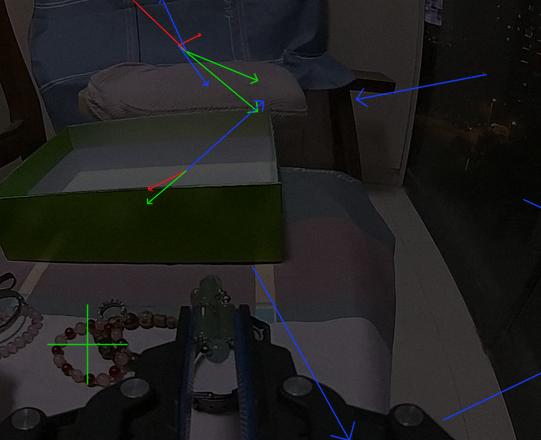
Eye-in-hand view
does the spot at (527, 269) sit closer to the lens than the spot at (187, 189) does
No

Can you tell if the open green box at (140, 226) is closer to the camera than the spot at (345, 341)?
No

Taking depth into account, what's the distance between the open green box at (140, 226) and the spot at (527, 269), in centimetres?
About 72.0 cm

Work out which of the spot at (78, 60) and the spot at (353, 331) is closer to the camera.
The spot at (353, 331)

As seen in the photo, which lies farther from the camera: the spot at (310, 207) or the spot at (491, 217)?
The spot at (491, 217)

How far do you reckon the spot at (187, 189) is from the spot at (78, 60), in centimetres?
About 94.2 cm

